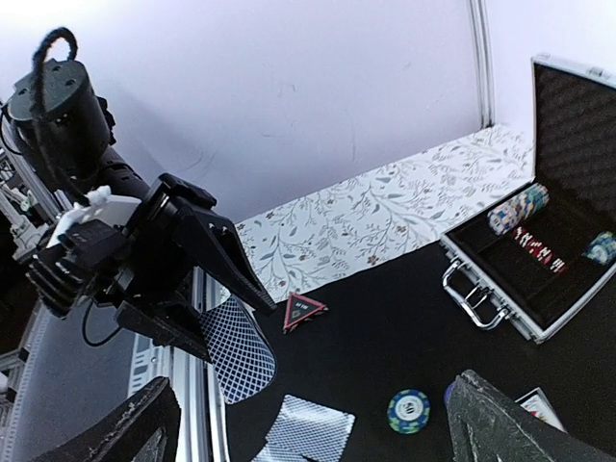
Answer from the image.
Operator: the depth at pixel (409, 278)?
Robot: 43.2 cm.
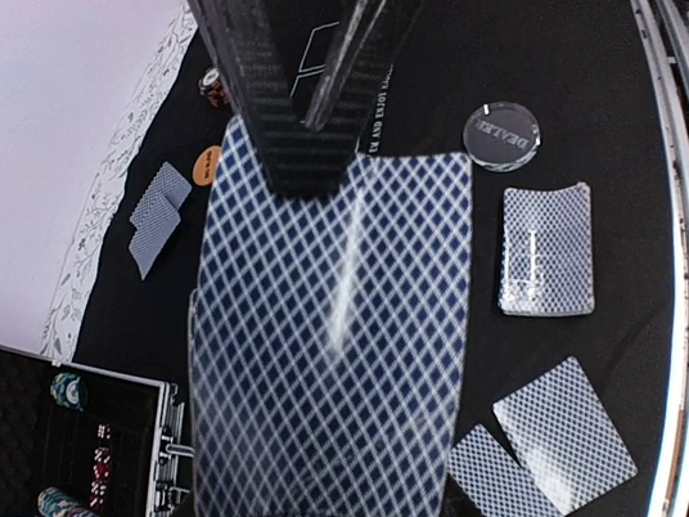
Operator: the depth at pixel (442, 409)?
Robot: 7.7 cm.
